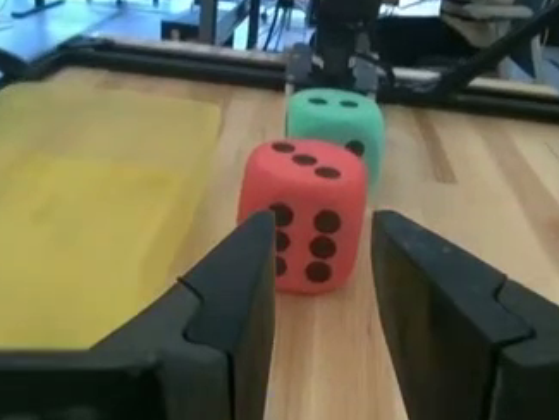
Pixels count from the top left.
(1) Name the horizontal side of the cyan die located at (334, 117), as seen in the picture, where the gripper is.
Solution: left
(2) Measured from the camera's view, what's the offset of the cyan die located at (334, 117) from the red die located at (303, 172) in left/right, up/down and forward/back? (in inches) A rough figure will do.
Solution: right 1; up 1; forward 4
